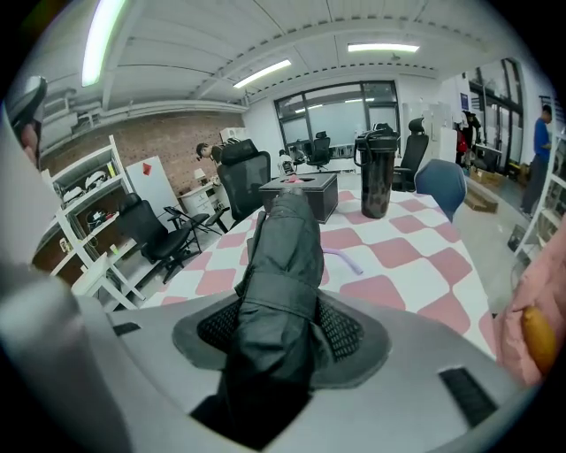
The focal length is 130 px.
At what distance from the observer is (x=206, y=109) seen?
93.59 inches

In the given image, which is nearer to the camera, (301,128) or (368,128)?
(368,128)

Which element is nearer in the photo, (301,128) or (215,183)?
(215,183)

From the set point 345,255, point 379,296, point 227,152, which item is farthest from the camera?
point 227,152

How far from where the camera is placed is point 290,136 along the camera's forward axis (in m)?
3.897

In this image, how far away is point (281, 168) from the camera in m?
3.668

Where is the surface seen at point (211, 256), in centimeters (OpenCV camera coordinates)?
(-18.5, 8.0, 31.9)

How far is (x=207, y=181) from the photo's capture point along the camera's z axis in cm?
277.4

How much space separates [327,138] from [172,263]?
413.6cm

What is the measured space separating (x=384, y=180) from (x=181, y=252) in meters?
2.378

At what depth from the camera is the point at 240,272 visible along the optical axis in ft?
0.836

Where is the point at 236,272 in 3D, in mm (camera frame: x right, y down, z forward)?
(-95, 96, 258)

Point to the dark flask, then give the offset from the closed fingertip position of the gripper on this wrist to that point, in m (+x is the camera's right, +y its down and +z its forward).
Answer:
(376, 172), offset (0.204, -0.163, 0.132)

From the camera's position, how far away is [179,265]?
1.532 m

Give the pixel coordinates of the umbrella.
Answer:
(285,257)

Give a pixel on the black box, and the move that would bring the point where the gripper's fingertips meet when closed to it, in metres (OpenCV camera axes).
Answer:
(325, 201), offset (0.104, -0.108, 0.191)

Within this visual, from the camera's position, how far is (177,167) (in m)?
2.259

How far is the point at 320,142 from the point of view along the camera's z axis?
316.9 centimetres

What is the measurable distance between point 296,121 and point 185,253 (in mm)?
4513

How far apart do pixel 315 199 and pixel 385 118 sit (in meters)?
4.589
